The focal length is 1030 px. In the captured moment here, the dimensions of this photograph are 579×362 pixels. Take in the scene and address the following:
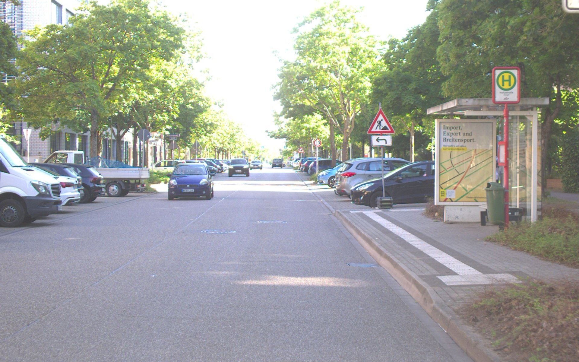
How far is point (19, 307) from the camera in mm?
10823

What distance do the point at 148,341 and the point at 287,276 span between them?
525 centimetres

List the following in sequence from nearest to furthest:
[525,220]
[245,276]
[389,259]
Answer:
[245,276]
[389,259]
[525,220]

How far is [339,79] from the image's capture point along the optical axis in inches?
2792

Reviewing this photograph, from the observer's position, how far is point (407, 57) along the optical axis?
1812 inches

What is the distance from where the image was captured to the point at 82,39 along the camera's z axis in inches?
1897

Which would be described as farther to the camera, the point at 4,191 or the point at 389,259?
the point at 4,191

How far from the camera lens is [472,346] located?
890 cm

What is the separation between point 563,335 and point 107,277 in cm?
754

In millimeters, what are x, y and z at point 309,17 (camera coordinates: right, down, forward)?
(1471, -10497, 68140)

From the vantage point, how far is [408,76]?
4297 cm

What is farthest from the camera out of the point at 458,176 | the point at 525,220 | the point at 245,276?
the point at 458,176

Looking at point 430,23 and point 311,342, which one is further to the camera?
point 430,23

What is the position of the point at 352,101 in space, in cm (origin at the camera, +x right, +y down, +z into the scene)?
(419, -481, 6642)

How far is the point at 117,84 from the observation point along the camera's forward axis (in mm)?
54549

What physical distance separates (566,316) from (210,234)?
47.2 feet

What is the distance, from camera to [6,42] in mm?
36997

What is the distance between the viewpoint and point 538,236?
15.7 meters

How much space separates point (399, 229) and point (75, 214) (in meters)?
11.4

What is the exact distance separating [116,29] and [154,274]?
3590cm

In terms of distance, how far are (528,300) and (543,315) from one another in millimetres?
284

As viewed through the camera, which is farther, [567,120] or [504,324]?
[567,120]

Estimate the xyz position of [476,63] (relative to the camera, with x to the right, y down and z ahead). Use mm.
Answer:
(6364, -3799, 34859)
